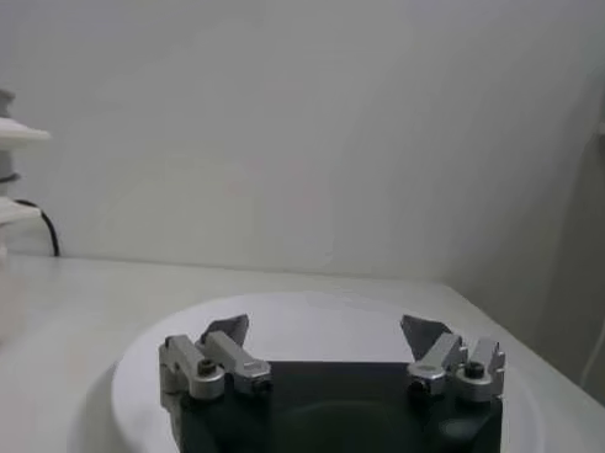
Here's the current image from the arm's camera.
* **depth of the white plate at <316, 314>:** 46.6 cm
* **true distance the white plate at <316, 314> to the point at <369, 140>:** 30.1 cm
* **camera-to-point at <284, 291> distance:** 58.1 cm
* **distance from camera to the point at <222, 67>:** 59.9 cm
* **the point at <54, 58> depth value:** 59.0 cm
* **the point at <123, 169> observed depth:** 62.0 cm
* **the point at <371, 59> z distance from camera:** 60.6 cm
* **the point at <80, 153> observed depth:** 61.3 cm
